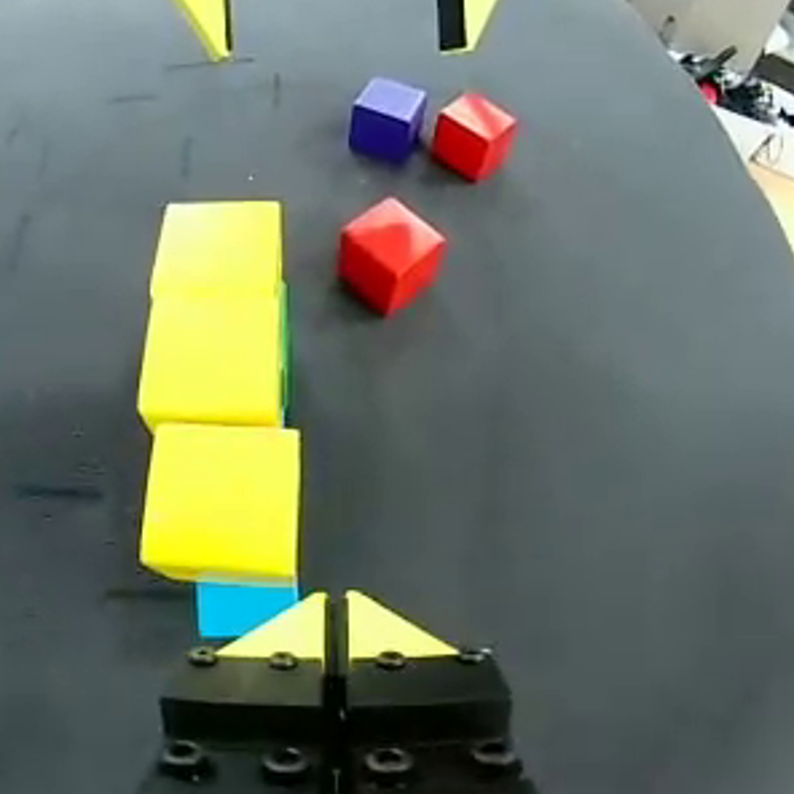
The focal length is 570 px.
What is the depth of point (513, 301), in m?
0.24
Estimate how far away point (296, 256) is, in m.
0.25
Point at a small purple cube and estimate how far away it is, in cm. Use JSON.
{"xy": [390, 111], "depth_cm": 25.1}
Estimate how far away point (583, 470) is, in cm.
21.1
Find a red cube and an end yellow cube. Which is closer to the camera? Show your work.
Red cube: pixel (390, 250), depth: about 21.4 cm
End yellow cube: pixel (215, 245), depth: about 13.9 cm
Comparison: 13.9 < 21.4
Closer: end yellow cube
